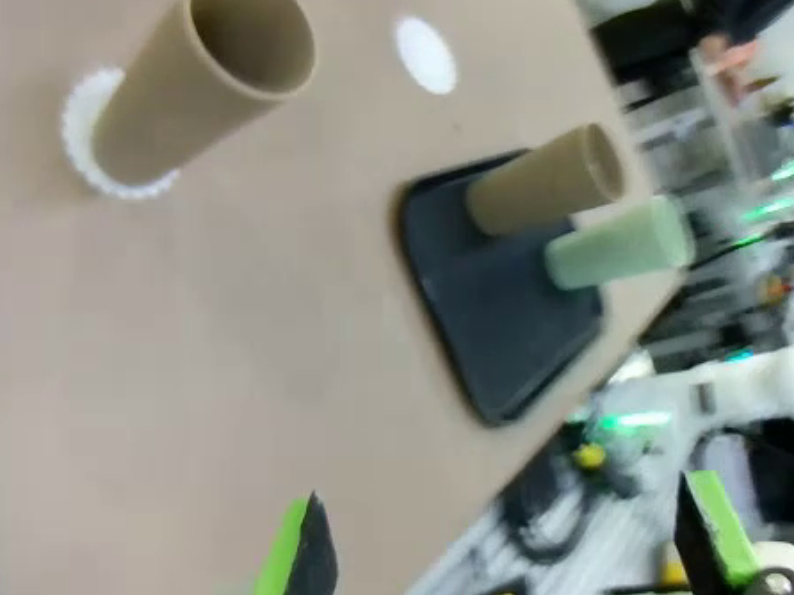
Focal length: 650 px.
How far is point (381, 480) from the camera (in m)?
0.503
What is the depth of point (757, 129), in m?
2.362
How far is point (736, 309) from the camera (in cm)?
276.8
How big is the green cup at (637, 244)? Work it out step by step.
True size ≈ 17.9 cm
Edges: (554, 281), (686, 224)
Size in pixels = √((686 - 554)² + (281 - 224)²) = 144 px
